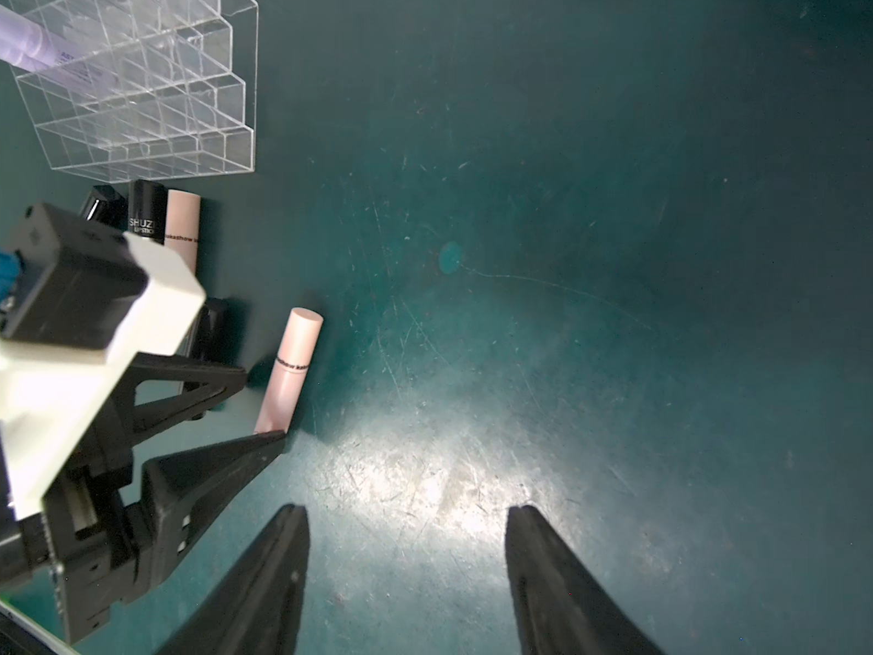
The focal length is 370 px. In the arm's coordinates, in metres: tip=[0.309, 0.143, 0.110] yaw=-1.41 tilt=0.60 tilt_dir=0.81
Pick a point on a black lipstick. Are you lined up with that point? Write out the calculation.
Black lipstick: at (146, 216)
Going straight down, the gripper lands at: (476, 426)
Gap right in the picture: about -0.220 m
Gap up in the picture: about 0.114 m
Picture right, in the arm's axes = (cos(yaw), sin(yaw)) = (cos(-1.41), sin(-1.41)) = (0.160, -0.987)
Picture up, in the arm's axes = (-sin(yaw), cos(yaw)) = (0.987, 0.160)
Move = gap right * picture right + gap up * picture up = -0.220 * (0.160, -0.987) + 0.114 * (0.987, 0.160) = (0.077, 0.235) m
Target = tip + move = (0.309, 0.143) + (0.077, 0.235) = (0.386, 0.378) m
Length of the move = sqrt(0.077^2 + 0.235^2) = 0.247 m
Lined up (within 0.02 m)? 0.247 >= 0.02, so no
